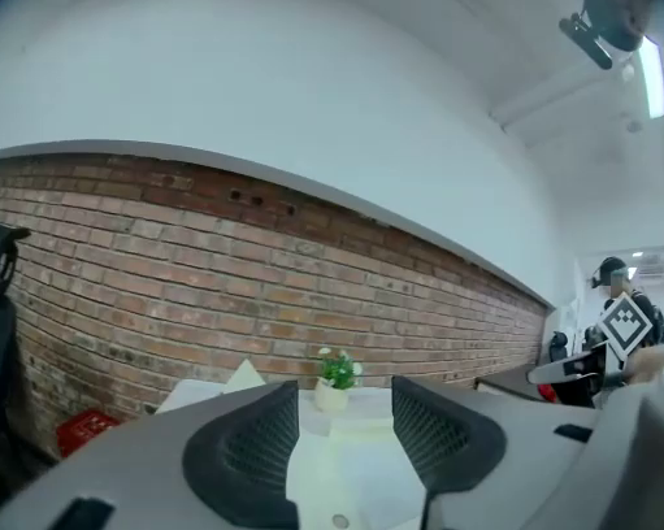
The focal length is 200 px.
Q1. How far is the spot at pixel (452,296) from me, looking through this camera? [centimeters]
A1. It's about 92.2 centimeters away.

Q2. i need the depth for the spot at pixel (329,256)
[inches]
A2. I'd say 28.0 inches.

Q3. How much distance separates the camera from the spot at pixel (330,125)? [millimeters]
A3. Looks like 606 millimeters.

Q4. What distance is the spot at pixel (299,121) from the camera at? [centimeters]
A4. The depth is 56.9 centimeters.

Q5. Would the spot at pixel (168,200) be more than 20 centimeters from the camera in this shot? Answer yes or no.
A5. Yes

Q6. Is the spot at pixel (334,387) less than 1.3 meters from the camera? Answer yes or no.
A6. Yes

